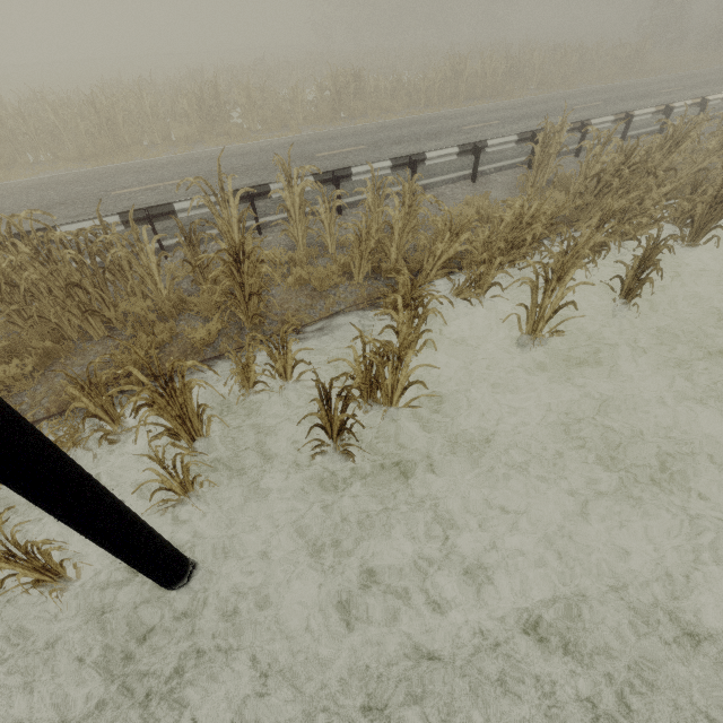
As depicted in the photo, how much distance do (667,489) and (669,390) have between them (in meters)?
1.83

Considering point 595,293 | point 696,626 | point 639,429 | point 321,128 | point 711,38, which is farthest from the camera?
point 711,38

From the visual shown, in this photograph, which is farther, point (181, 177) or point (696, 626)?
point (181, 177)

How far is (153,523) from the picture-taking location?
13.4 ft

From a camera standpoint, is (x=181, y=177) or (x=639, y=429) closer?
(x=639, y=429)

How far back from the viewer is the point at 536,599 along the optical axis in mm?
3529

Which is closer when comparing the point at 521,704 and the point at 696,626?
the point at 521,704

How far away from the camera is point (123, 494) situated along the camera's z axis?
14.3 feet

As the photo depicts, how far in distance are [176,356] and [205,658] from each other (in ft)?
12.2

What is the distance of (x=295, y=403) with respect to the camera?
17.6 ft

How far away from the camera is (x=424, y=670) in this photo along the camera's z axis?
10.3 ft

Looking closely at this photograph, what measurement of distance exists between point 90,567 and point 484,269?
638 centimetres

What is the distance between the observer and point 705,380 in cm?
554

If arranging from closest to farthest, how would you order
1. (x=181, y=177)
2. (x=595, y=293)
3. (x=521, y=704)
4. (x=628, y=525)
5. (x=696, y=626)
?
(x=521, y=704) → (x=696, y=626) → (x=628, y=525) → (x=595, y=293) → (x=181, y=177)

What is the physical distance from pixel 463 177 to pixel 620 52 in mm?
24828

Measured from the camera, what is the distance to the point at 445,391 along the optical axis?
18.1 feet

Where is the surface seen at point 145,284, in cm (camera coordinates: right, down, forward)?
(-353, -126, 589)

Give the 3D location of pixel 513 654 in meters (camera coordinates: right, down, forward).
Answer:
(1.35, 2.61, 3.22)

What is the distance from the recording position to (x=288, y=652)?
3.26 meters

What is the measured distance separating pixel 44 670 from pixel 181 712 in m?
1.33

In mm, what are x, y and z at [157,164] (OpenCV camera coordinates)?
(-6535, -6318, 11586)

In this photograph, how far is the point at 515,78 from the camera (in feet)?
70.5
